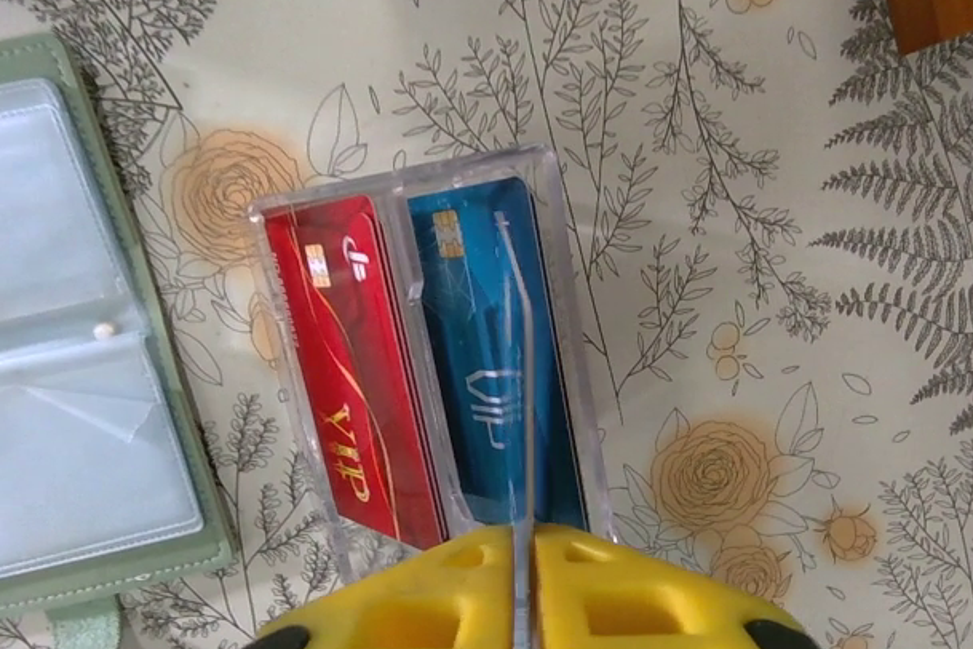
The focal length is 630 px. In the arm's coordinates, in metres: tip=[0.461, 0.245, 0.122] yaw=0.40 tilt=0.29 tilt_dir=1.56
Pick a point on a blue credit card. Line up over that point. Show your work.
Blue credit card: pixel (473, 306)
Going straight down, the gripper lands at: (490, 421)
Offset right in the image: about -0.003 m
Offset up in the image: about 0.028 m
Image right, in the arm's axes = (cos(yaw), sin(yaw)) = (cos(0.40), sin(0.40)) = (0.921, 0.389)
Image up, in the arm's axes = (-sin(yaw), cos(yaw)) = (-0.389, 0.921)
Move = offset right * image right + offset up * image up = -0.003 * (0.921, 0.389) + 0.028 * (-0.389, 0.921) = (-0.014, 0.025) m
Target = tip + move = (0.461, 0.245) + (-0.014, 0.025) = (0.447, 0.270) m
Distance to move = sqrt((-0.014)^2 + 0.025^2) = 0.029 m
Already lined up (within 0.02 m)? 0.029 >= 0.02, so no
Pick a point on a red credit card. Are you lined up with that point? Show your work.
Red credit card: pixel (328, 246)
Going straight down, the gripper lands at: (490, 421)
Offset right in the image: about -0.038 m
Offset up in the image: about 0.042 m
Image right, in the arm's axes = (cos(yaw), sin(yaw)) = (cos(0.40), sin(0.40)) = (0.921, 0.389)
Image up, in the arm's axes = (-sin(yaw), cos(yaw)) = (-0.389, 0.921)
Move = offset right * image right + offset up * image up = -0.038 * (0.921, 0.389) + 0.042 * (-0.389, 0.921) = (-0.051, 0.024) m
Target = tip + move = (0.461, 0.245) + (-0.051, 0.024) = (0.410, 0.269) m
Distance to move = sqrt((-0.051)^2 + 0.024^2) = 0.056 m
Lined up (within 0.02 m)? 0.056 >= 0.02, so no
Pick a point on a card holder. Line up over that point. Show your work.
Card holder: pixel (93, 473)
Going straight down, the gripper lands at: (490, 421)
Offset right in the image: about -0.116 m
Offset up in the image: about -0.026 m
Image right, in the arm's axes = (cos(yaw), sin(yaw)) = (cos(0.40), sin(0.40)) = (0.921, 0.389)
Image up, in the arm's axes = (-sin(yaw), cos(yaw)) = (-0.389, 0.921)
Move = offset right * image right + offset up * image up = -0.116 * (0.921, 0.389) + (-0.026) * (-0.389, 0.921) = (-0.097, -0.069) m
Target = tip + move = (0.461, 0.245) + (-0.097, -0.069) = (0.364, 0.176) m
Distance to move = sqrt((-0.097)^2 + (-0.069)^2) = 0.119 m
Already lined up (within 0.02 m)? 0.119 >= 0.02, so no
